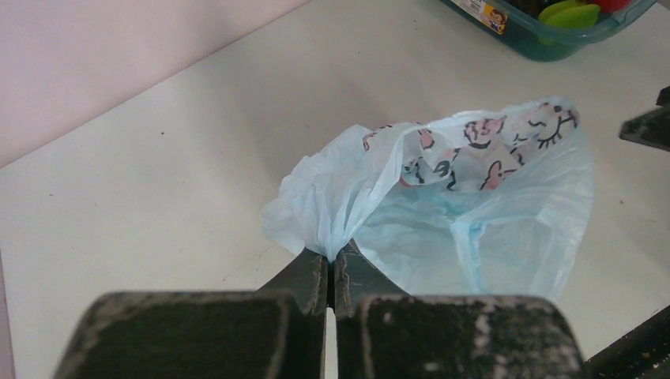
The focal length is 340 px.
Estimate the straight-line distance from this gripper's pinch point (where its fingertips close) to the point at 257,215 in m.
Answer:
0.366

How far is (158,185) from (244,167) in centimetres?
14.4

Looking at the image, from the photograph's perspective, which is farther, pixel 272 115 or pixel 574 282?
pixel 272 115

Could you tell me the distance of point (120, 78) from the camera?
585mm

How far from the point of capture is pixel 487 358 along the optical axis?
30 millimetres

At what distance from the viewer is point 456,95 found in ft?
1.722

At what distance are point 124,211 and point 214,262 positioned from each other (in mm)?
184

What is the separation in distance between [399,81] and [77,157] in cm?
56.5

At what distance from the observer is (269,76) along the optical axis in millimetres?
592

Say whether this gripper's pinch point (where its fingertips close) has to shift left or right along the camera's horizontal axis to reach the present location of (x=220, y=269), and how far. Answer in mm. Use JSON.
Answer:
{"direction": "left", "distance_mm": 161}

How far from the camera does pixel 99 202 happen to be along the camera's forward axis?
0.545 metres

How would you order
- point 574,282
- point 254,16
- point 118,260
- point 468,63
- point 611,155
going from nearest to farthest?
point 574,282, point 611,155, point 118,260, point 468,63, point 254,16

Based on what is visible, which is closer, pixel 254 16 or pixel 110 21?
pixel 110 21

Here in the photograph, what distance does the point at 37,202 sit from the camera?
0.562 m

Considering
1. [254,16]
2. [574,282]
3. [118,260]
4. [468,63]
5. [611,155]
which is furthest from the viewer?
[254,16]

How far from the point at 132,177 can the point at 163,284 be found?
195 mm

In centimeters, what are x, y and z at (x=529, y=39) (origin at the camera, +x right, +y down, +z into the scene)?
(28.4, -22.3, 49.7)

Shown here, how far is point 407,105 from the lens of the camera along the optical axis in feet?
1.742

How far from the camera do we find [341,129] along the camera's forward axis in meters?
0.532

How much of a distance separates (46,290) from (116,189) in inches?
6.87

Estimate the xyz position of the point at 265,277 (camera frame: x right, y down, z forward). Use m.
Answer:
(-0.097, 0.119, 0.461)

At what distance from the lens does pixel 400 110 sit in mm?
530

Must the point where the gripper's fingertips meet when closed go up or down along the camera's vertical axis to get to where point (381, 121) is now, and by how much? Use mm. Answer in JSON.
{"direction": "up", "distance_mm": 124}

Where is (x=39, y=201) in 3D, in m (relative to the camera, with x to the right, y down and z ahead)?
(-0.497, 0.020, 0.562)

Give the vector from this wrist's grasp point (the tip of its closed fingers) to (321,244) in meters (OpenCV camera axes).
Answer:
(-0.003, -0.001, -0.037)

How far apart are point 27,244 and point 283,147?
0.436 meters
